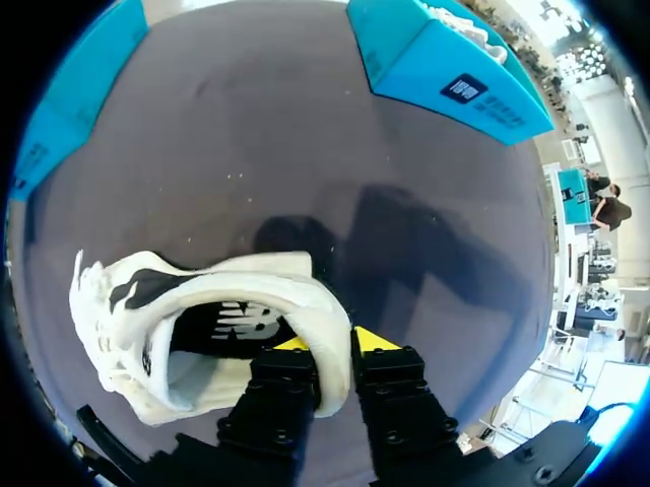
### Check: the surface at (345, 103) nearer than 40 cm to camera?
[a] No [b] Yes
[b] Yes

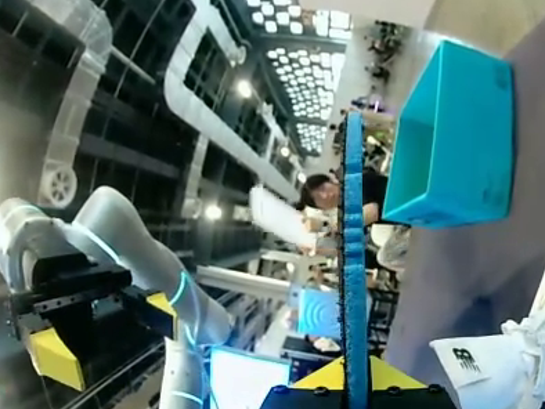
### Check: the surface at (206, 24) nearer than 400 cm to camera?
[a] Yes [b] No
[b] No

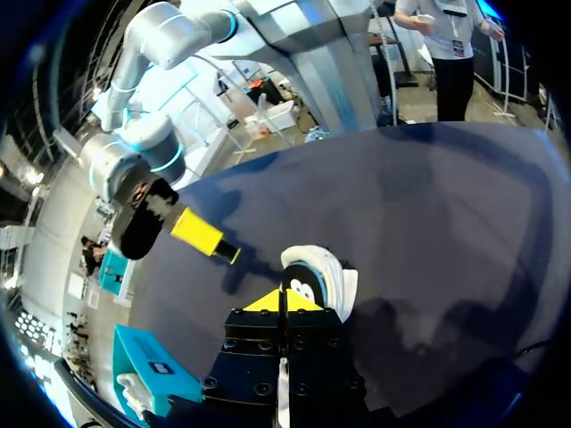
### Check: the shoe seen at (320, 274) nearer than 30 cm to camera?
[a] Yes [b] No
[a] Yes

